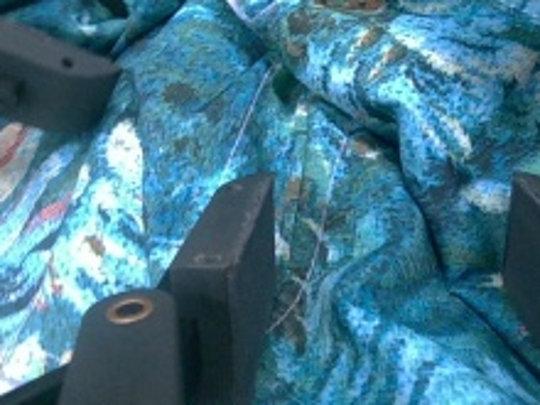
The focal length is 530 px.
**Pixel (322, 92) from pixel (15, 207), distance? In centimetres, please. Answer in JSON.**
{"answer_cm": 9.0}

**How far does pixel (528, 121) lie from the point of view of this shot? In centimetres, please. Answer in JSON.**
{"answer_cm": 9.4}

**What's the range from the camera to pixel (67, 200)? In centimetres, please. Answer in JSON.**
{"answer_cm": 14.3}

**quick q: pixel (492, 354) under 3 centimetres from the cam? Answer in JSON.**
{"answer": false}

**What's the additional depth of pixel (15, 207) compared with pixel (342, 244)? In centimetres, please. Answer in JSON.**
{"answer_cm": 5.7}

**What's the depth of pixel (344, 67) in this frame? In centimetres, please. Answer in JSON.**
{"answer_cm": 11.0}

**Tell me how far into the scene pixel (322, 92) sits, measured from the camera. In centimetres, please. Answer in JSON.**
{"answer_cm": 11.1}

